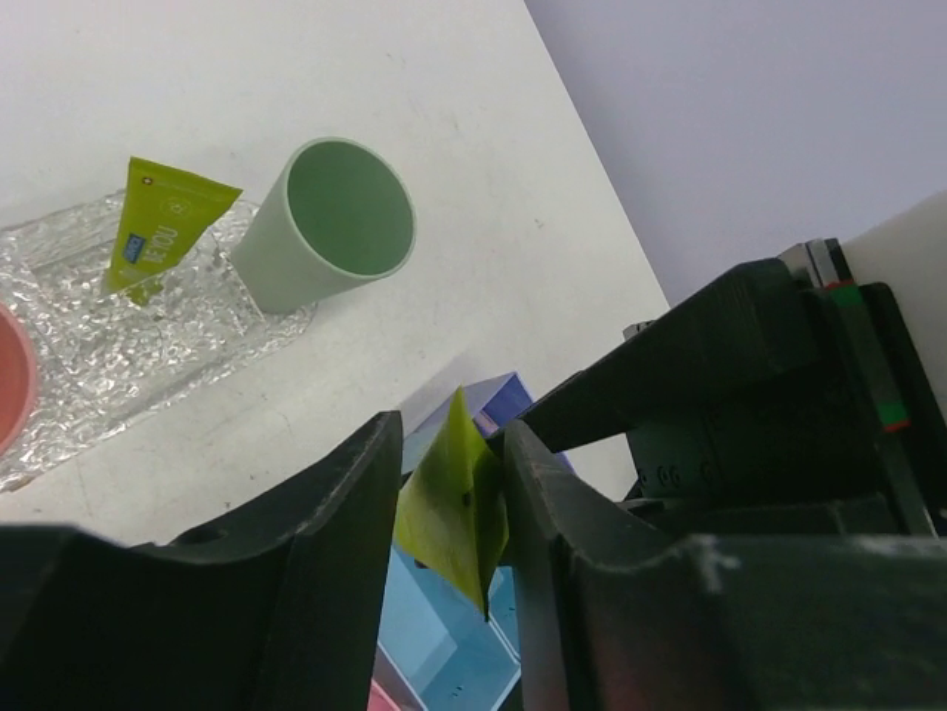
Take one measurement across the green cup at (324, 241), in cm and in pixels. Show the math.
Physical size ≈ 8.0 cm
Edge pixels: (293, 154), (342, 291)
Size in pixels = √((342 - 293)² + (291 - 154)²) = 145 px
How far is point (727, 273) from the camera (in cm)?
11.5
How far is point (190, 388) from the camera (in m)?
0.39
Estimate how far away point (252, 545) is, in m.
0.07
